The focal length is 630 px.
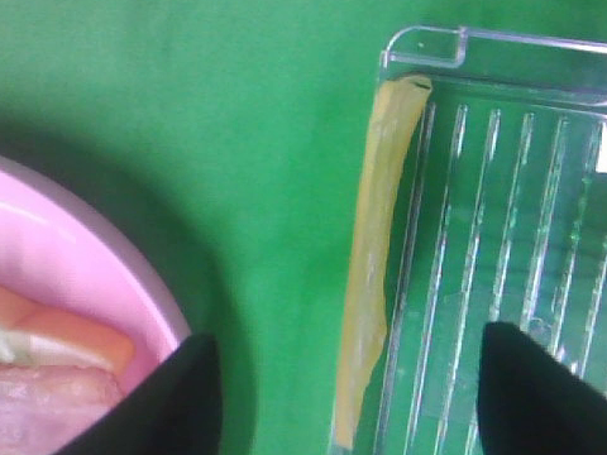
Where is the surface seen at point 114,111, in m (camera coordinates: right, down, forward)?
(-0.066, -0.040, 0.225)

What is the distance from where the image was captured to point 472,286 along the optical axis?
223 mm

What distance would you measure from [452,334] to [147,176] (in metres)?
0.12

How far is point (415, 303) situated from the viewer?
227 millimetres

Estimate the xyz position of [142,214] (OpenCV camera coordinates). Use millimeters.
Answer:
(-58, -5, 232)

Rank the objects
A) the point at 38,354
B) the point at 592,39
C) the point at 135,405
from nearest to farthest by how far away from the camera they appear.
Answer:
the point at 135,405 → the point at 592,39 → the point at 38,354

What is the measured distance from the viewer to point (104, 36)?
21.8 centimetres

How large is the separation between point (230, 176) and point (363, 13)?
7.2cm

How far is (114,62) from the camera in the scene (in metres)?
0.22

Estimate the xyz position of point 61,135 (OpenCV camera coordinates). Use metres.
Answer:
(-0.085, -0.032, 0.229)

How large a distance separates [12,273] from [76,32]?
0.09 metres

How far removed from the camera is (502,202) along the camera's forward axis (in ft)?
0.71

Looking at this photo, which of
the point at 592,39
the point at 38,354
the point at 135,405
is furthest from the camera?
the point at 38,354

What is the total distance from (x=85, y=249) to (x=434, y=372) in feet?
0.44

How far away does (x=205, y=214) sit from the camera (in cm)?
22.9

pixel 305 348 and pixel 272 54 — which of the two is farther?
pixel 305 348

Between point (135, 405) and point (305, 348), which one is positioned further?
point (305, 348)

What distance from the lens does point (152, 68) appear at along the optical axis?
0.22 m

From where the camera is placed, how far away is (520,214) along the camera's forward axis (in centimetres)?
21.5

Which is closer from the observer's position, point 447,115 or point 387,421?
point 447,115

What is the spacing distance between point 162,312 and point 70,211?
4.2 cm

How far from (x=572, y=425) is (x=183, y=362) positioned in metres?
0.06

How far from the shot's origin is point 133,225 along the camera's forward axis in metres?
0.23
